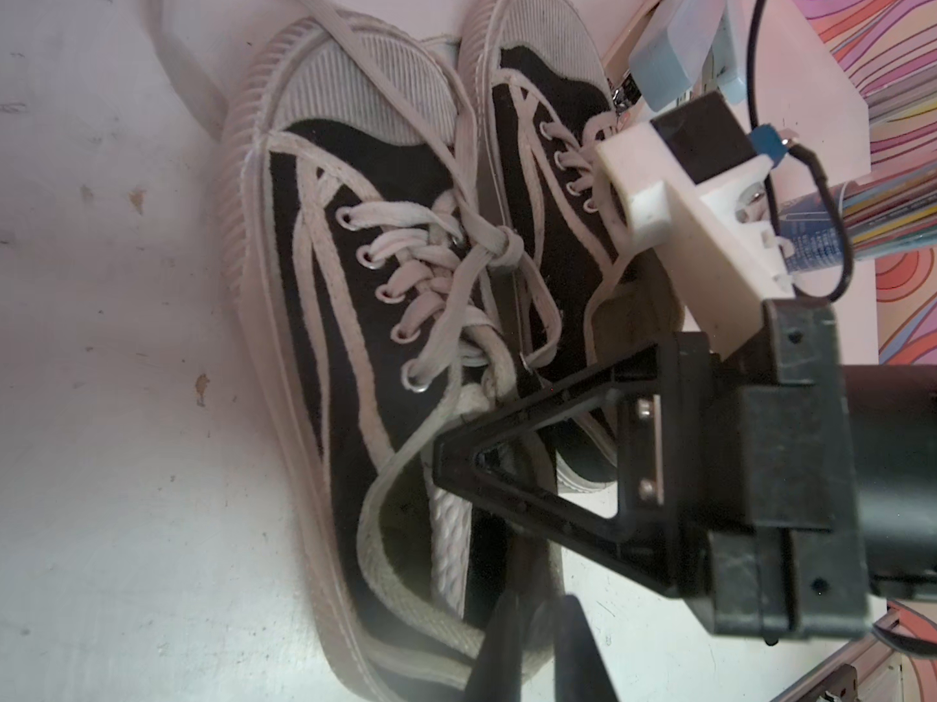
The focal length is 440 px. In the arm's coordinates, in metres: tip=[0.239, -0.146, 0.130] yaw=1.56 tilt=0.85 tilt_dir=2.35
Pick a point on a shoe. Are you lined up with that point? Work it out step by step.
Shoe: at (361, 250)
Spot straight below the gripper: (426, 557)
Error right in the picture ≈ -0.019 m
Error up in the picture ≈ 0.093 m
Picture right, in the arm's axes = (cos(yaw), sin(yaw)) = (cos(1.56), sin(1.56)) = (0.011, 1.000)
Picture up, in the arm's axes = (-sin(yaw), cos(yaw)) = (-1.000, 0.011)
Move = error right · picture right + error up · picture up = -0.019 · (0.011, 1.000) + 0.093 · (-1.000, 0.011) = (-0.093, -0.018) m
Target = tip + move = (0.239, -0.146) + (-0.093, -0.018) = (0.146, -0.164) m
Length of the move = √((-0.093)² + (-0.018)²) = 0.095 m
Lined up (within 0.02 m)? 0.095 ≥ 0.02, so no
